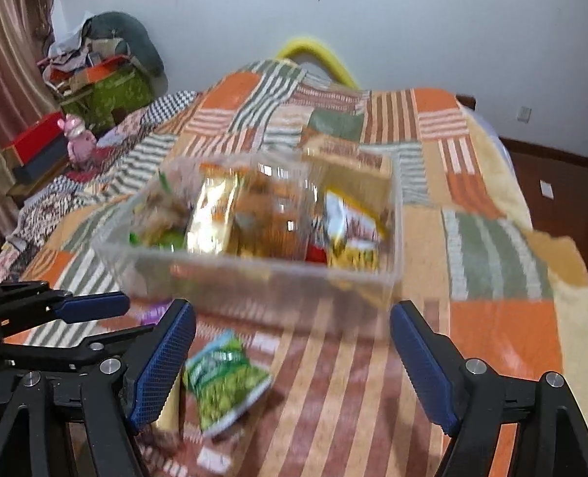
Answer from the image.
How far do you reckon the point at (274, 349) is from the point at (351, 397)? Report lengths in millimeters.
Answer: About 67 mm.
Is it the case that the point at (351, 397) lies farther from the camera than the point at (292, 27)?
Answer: No.
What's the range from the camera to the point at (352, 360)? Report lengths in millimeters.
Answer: About 196 mm.
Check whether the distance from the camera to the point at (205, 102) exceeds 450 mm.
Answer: Yes.
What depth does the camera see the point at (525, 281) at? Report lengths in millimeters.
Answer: About 196 mm.
